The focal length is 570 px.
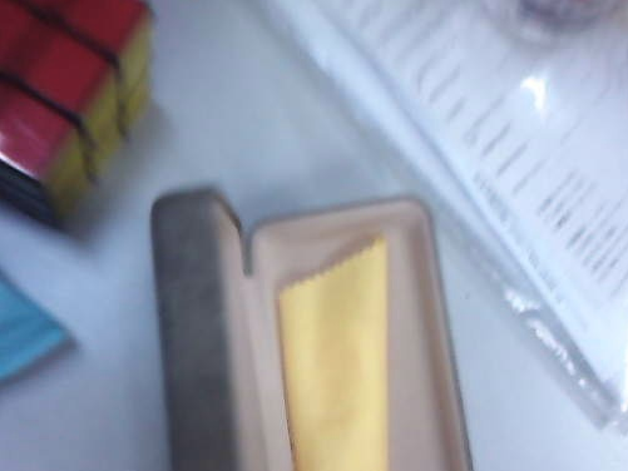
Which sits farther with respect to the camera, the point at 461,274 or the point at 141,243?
the point at 461,274

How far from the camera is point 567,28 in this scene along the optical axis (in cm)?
24.4

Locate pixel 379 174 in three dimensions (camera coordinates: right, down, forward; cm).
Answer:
(2.6, -2.4, 22.9)

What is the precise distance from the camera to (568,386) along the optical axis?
0.784 feet

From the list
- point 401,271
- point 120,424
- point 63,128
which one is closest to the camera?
point 63,128

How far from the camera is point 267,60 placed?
0.727 feet

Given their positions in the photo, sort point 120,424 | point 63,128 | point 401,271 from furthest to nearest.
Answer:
point 401,271 > point 120,424 > point 63,128

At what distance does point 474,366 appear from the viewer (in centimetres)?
22.9

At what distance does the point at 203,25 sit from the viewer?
0.22 m

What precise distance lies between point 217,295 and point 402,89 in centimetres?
11.3

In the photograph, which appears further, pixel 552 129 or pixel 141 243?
pixel 552 129

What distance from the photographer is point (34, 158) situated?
139 millimetres

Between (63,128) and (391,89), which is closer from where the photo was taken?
(63,128)

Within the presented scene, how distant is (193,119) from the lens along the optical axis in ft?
0.69

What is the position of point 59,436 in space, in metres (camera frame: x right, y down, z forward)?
(-0.083, 0.065, 0.182)

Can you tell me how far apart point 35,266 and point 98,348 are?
0.03 meters

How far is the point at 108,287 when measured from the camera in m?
0.19

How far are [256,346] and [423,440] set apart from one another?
3.06 inches

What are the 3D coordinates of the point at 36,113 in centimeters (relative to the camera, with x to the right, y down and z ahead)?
(-6.8, -3.0, 14.1)

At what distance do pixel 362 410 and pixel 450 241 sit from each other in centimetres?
8.4

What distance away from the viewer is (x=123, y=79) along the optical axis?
0.16 metres

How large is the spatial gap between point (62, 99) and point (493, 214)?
165 millimetres

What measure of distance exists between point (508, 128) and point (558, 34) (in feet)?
0.16
